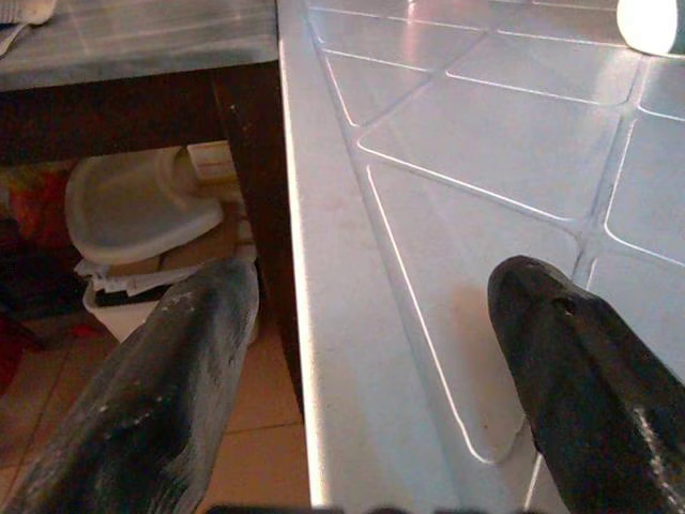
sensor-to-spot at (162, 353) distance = 6.3 cm.
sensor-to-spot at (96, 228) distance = 84.0 cm.
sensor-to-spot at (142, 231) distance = 83.3 cm.
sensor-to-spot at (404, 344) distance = 10.7 cm.
